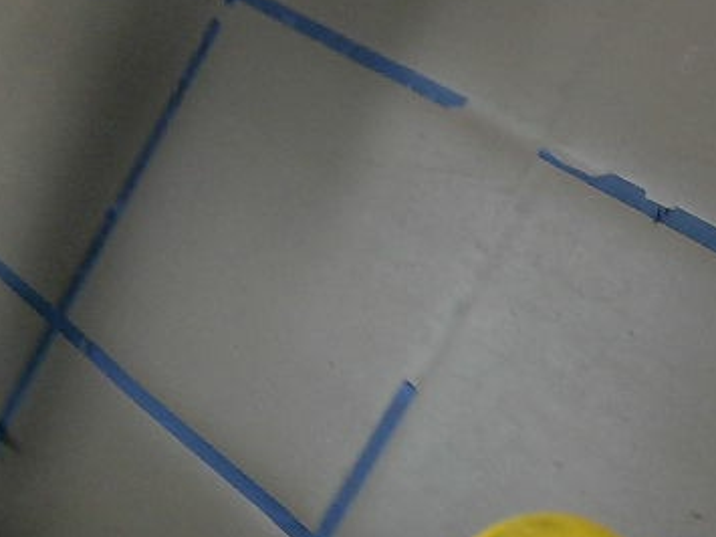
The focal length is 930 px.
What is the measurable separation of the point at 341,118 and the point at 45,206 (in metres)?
0.233

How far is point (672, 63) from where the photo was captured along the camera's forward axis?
1.403 ft

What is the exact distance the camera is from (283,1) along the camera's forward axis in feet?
1.846

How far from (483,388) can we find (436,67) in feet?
0.568

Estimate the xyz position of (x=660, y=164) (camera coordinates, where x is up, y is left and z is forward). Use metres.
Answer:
(0.049, -0.142, 0.425)

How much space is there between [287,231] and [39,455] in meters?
0.225

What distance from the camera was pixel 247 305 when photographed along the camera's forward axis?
1.791ft

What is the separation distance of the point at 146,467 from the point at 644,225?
324 millimetres

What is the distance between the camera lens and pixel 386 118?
0.512 metres

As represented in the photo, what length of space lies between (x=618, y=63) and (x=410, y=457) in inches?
8.75

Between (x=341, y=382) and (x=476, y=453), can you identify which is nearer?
(x=476, y=453)

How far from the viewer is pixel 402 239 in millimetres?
496

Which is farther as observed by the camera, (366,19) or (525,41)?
(366,19)

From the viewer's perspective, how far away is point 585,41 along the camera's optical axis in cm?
45.3

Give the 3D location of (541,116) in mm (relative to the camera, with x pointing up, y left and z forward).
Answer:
(77, -92, 461)

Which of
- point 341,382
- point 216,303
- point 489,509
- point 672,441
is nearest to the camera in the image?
point 672,441

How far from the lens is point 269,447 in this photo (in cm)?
52.4

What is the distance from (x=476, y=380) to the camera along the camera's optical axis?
46.1 centimetres

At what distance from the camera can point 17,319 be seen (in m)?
0.646

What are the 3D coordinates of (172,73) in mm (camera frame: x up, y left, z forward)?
(122, 115, 602)

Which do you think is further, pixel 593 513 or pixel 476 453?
pixel 476 453

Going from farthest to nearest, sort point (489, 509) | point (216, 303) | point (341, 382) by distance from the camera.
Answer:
point (216, 303) > point (341, 382) > point (489, 509)

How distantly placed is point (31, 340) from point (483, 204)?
327 mm
